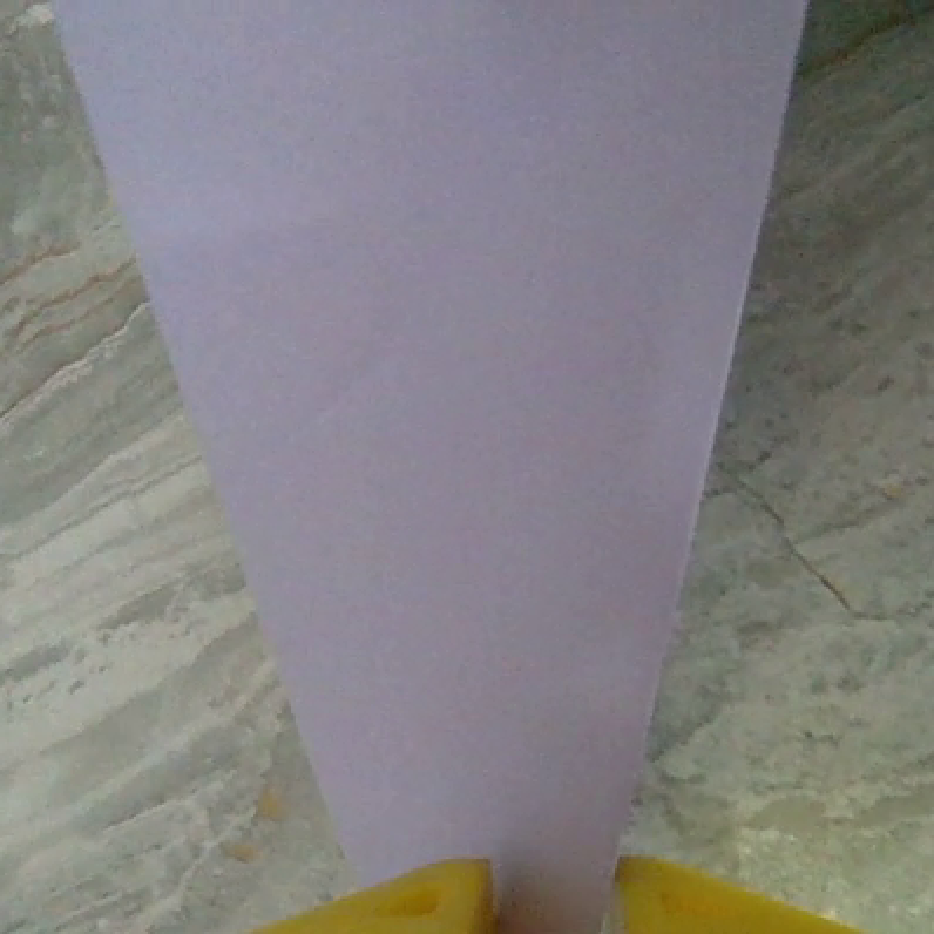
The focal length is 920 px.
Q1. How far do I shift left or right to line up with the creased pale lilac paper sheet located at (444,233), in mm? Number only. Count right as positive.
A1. -12

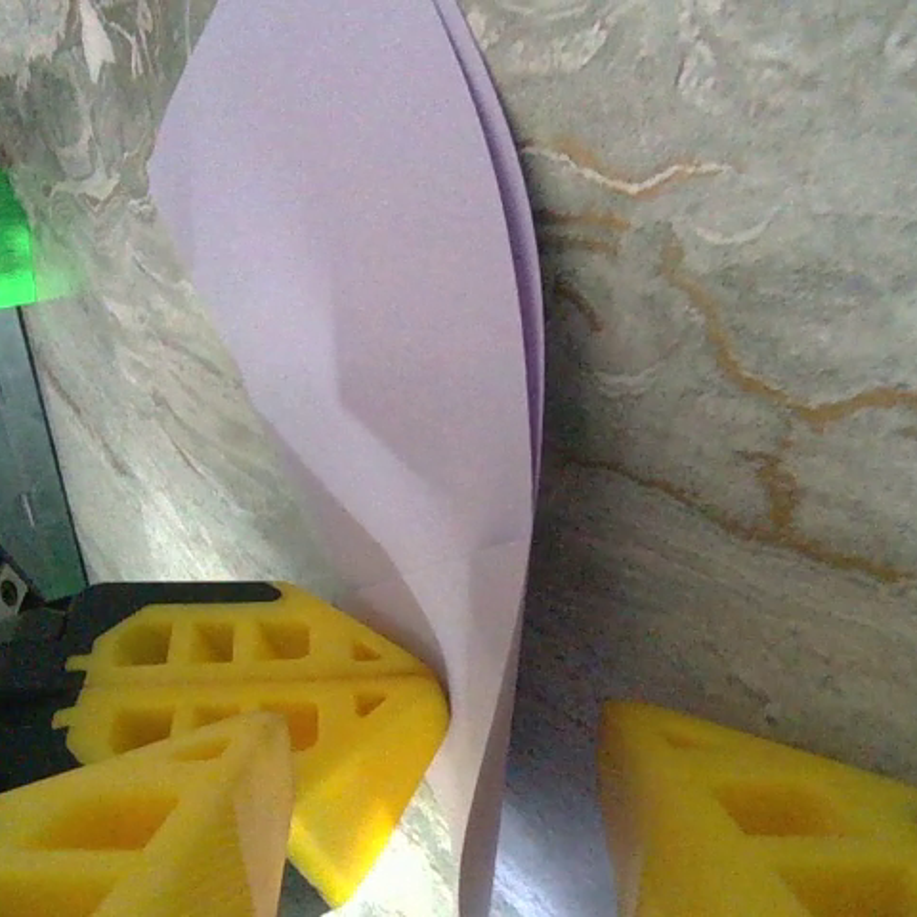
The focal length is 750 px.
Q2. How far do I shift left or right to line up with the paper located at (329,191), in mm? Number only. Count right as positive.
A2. -18

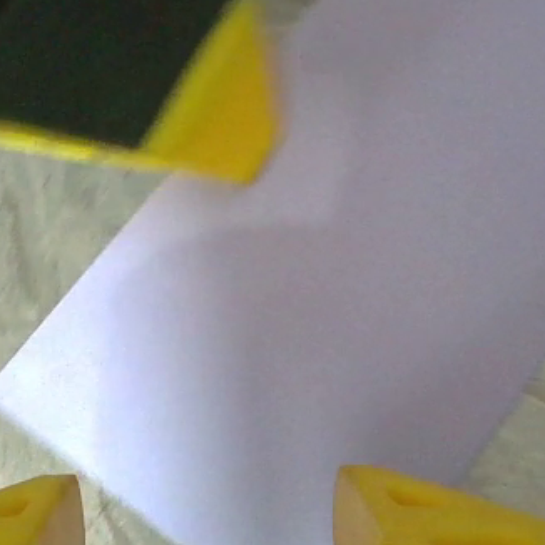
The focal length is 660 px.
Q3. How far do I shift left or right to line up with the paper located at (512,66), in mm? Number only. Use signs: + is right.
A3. 78

